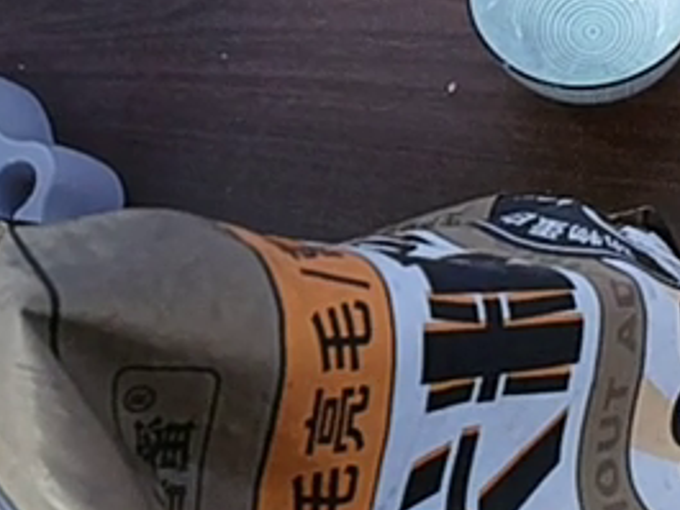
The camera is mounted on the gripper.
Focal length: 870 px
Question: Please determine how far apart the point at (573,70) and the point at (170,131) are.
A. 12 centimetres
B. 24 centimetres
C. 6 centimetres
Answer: B

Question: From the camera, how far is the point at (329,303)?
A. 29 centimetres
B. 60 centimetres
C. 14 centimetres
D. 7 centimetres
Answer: C

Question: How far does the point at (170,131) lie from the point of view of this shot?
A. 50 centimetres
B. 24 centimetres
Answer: A

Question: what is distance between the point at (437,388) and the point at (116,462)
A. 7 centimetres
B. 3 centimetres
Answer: A

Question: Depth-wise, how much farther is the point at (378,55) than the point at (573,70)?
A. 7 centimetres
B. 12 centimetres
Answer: A

